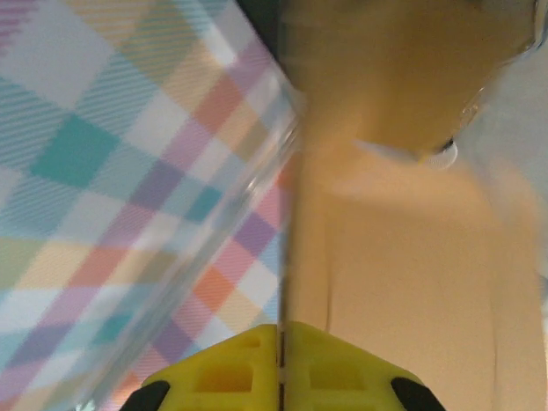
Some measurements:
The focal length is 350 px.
What's the spatial distance between the spot at column 21, row 344 and the spot at column 495, row 167? Use cm.
Answer: About 75.2 centimetres.
Could you estimate how far the spot at column 18, row 247 is from the camera? Use cm.
Answer: About 44.6 centimetres.
Depth-wise, how much farther is the spot at column 21, row 344 than the spot at column 47, row 179? Use cm.
Answer: About 14.6 centimetres.
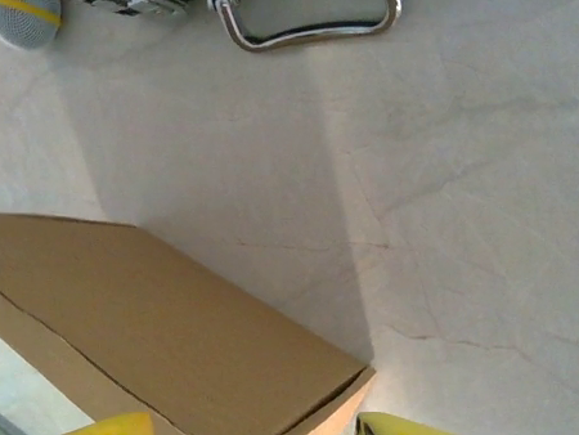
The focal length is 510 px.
What's the spatial distance between the spot at column 192, row 362 and the spot at column 130, row 355? Use cm.
Answer: About 2.9 centimetres.
Could you estimate how far the spot at column 121, row 76 is from the camera? Use cm.
Answer: About 37.1 centimetres.
Depth-wise, how much farther is the spot at column 287, row 142 than the spot at column 130, row 355? Use cm.
Answer: About 12.2 centimetres.
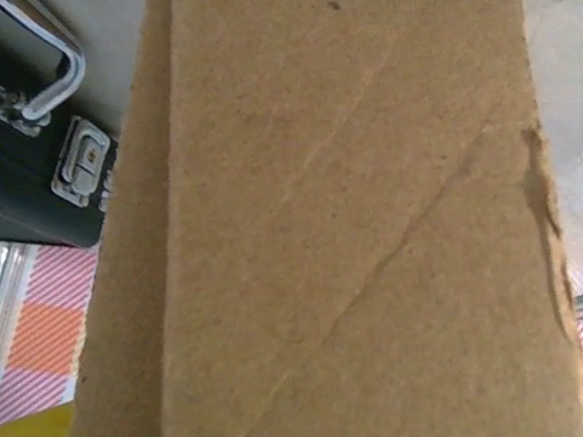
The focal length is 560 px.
What's the spatial distance between the spot at column 357, row 387 and the spot at column 175, row 109? Use cm.
Answer: About 3.8 centimetres.
Could you estimate how far the spot at column 175, row 109 is from the camera? Use cm.
Answer: About 6.7 centimetres.
Depth-wise, how much farther is the spot at column 93, row 197 than the spot at column 462, row 193? Use cm.
Answer: About 22.9 centimetres.
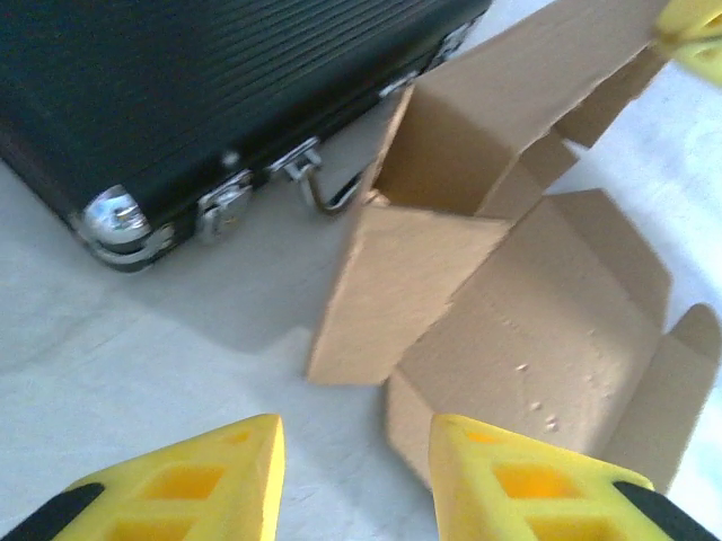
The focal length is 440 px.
What's the spatial distance between the spot at column 340, row 348 and the spot at column 521, row 494? Use cm.
Answer: About 11.8 centimetres.
Could you estimate how far the spot at column 21, row 351 is from the camera? Use cm.
Answer: About 18.3 centimetres.
Depth-wise, how much farther is the spot at column 340, row 348 than the spot at column 521, row 494? Use cm.
Answer: About 11.4 centimetres.
